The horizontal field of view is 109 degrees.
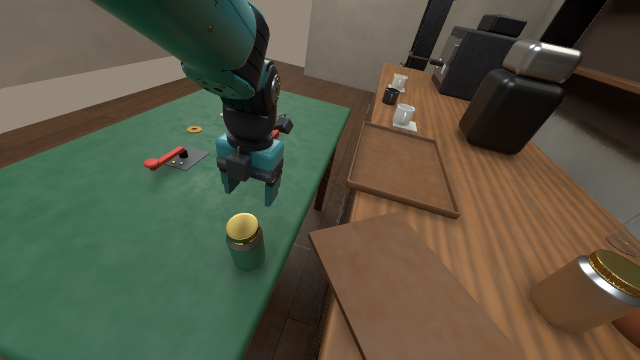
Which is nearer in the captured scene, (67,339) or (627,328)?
(67,339)

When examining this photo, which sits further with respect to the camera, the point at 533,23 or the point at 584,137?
the point at 533,23

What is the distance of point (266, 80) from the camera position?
27.9cm

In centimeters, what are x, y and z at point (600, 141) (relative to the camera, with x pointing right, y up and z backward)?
(267.0, 36.6, -218.6)

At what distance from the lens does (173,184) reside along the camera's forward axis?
663 millimetres

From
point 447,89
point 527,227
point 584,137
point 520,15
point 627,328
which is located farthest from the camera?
point 520,15

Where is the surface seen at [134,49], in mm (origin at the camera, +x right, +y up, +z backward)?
(-2996, 2108, -3710)

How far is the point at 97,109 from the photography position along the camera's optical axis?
8.168ft

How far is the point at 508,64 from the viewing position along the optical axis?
110.1 cm

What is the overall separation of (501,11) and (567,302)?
192.47 inches

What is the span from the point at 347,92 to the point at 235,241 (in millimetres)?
4513

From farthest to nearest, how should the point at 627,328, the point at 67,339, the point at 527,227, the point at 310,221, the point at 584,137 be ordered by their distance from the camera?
the point at 584,137 → the point at 310,221 → the point at 527,227 → the point at 627,328 → the point at 67,339

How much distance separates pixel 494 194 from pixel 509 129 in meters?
0.443

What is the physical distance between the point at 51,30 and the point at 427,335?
460.1 cm

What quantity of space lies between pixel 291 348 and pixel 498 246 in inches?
39.68

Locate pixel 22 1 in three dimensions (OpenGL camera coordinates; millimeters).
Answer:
(-3186, 1912, -2460)

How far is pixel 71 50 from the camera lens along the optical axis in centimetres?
296.3

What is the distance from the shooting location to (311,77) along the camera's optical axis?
488.6 cm

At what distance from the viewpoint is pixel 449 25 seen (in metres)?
3.884

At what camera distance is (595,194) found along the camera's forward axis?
6.867 feet

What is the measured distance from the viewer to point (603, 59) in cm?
219.3

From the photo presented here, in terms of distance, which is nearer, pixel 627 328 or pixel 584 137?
pixel 627 328

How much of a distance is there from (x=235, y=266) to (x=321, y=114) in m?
0.940
